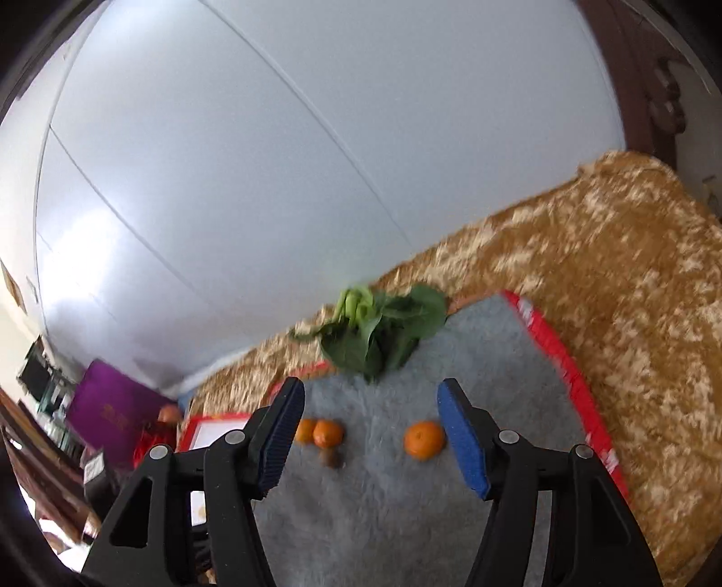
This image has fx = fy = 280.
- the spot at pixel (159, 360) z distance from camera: 68.3 centimeters
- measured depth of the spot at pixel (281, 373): 42.5 centimeters
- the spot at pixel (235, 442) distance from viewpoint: 7.1 centimeters
